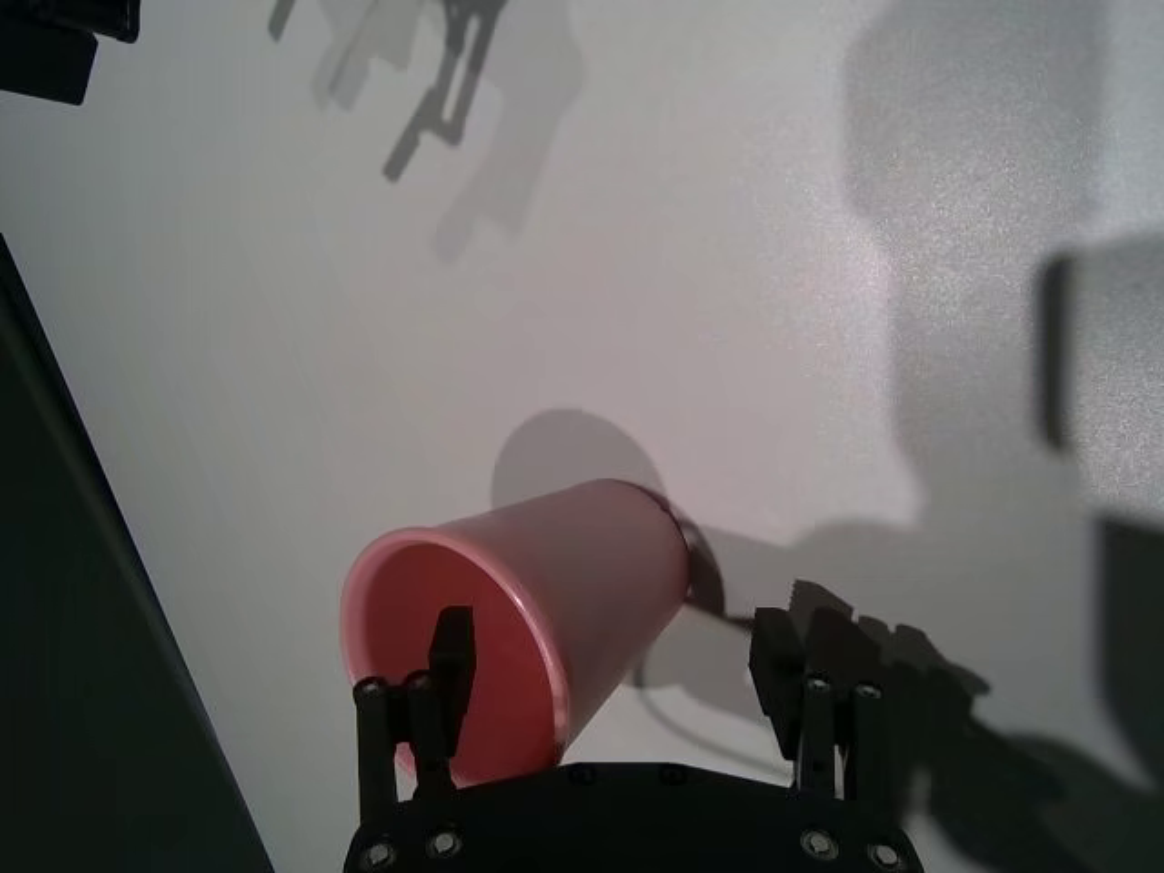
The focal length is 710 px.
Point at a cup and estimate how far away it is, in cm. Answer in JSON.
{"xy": [582, 582], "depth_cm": 16.1}
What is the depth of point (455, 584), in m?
0.200
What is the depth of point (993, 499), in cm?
16.9
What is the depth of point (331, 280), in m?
0.279
